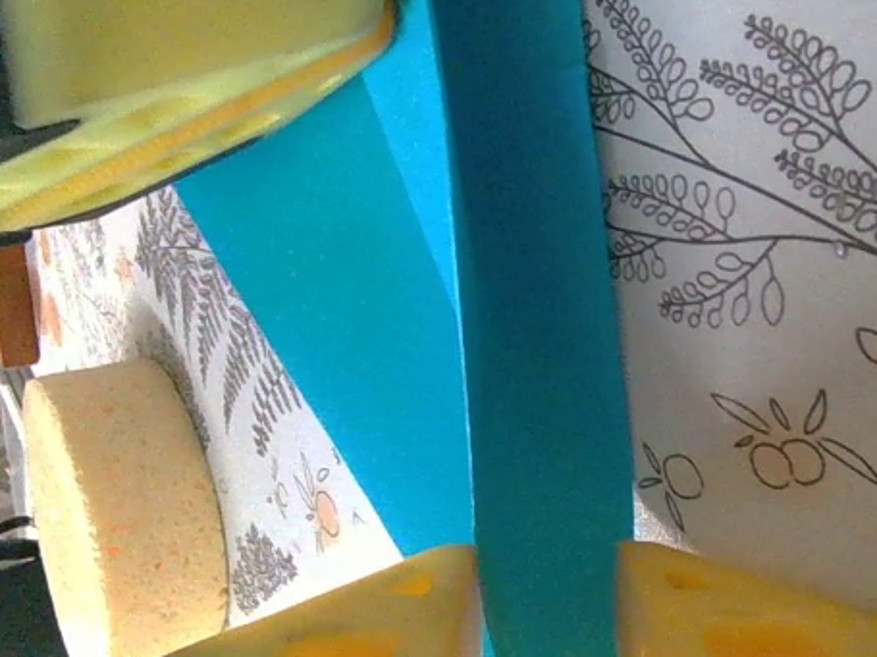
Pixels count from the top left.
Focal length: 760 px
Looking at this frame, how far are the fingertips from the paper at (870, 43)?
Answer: 2.7 inches
